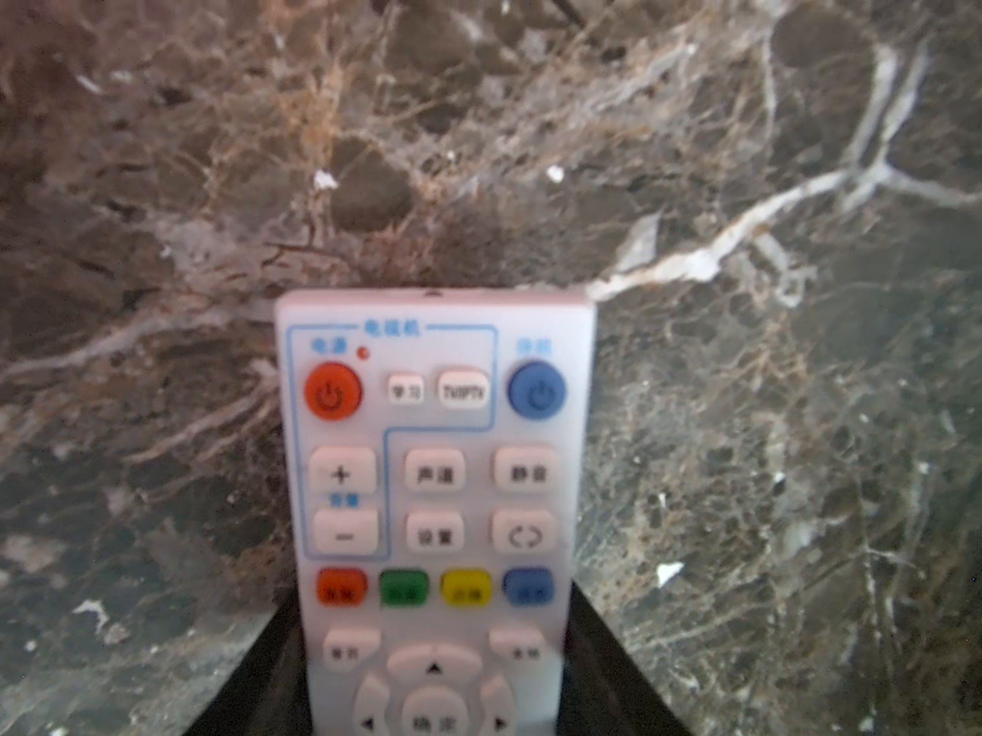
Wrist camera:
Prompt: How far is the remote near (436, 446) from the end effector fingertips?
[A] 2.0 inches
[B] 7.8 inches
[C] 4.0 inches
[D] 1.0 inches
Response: A

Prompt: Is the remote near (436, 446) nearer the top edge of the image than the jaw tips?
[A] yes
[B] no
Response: A

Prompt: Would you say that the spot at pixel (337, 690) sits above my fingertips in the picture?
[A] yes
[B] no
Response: B

